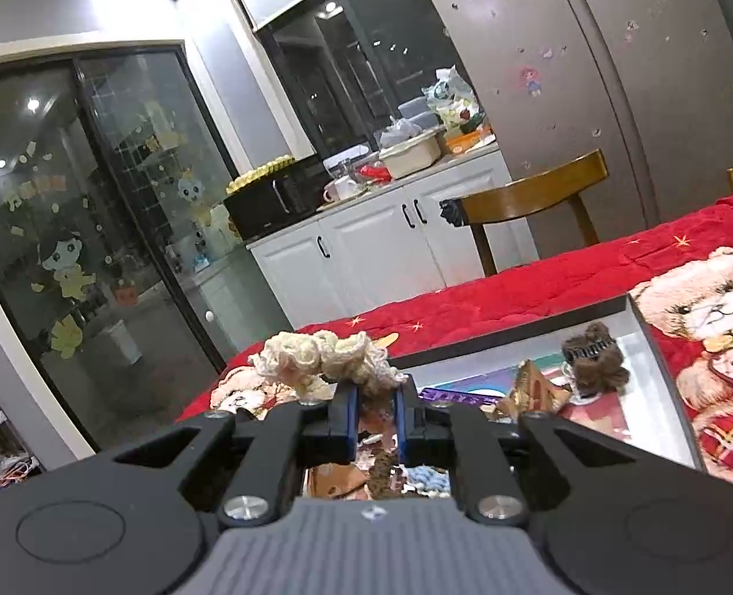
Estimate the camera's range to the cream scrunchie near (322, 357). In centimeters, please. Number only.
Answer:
13.4
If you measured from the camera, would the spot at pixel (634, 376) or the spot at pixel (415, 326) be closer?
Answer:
spot at pixel (634, 376)
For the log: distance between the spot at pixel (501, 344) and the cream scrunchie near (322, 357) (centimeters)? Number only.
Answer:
28.3
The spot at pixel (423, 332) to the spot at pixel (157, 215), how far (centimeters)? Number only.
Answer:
178.3
